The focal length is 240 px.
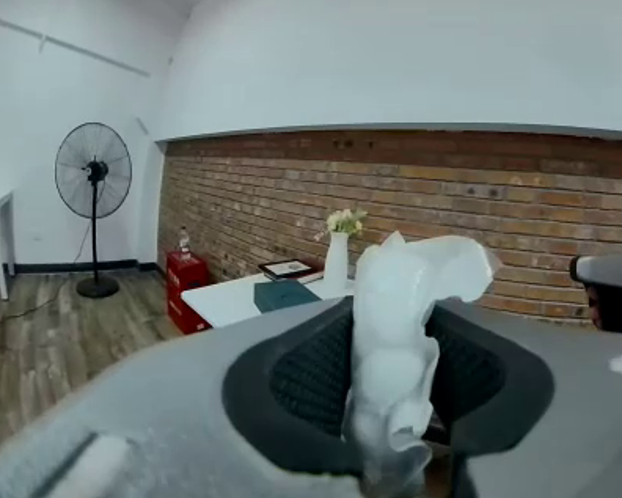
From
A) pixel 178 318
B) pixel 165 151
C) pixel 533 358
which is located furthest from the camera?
pixel 165 151

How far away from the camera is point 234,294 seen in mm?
899

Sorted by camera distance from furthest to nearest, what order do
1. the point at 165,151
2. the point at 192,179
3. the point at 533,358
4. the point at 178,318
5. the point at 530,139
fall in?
the point at 165,151, the point at 192,179, the point at 178,318, the point at 530,139, the point at 533,358

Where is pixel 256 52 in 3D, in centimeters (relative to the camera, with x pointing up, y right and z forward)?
(119.3, -42.3, 120.7)

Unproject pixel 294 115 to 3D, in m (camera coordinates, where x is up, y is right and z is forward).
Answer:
(0.629, -0.106, 1.041)

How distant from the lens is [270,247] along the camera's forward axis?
143.7 cm

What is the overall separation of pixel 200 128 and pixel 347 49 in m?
1.308

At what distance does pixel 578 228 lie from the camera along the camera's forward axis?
0.499m

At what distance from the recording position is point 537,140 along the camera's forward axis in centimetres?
53.0

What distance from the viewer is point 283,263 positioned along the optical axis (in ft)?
3.745

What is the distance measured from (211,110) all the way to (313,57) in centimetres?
95.2

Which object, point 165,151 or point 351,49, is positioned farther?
point 165,151

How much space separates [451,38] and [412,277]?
979mm

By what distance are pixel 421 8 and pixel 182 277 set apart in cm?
209.9

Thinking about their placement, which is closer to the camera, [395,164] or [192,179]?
[395,164]

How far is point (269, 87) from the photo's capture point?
44.90 inches

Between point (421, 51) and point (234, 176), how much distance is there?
4.569 feet

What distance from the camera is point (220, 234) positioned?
1782 mm

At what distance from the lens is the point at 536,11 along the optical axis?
0.295 m

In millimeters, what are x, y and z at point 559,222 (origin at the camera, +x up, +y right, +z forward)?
(36, 846, 541)

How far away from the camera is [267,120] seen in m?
1.161

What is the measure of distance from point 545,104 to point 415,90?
46.4 cm

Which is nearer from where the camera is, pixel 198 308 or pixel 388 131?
pixel 198 308
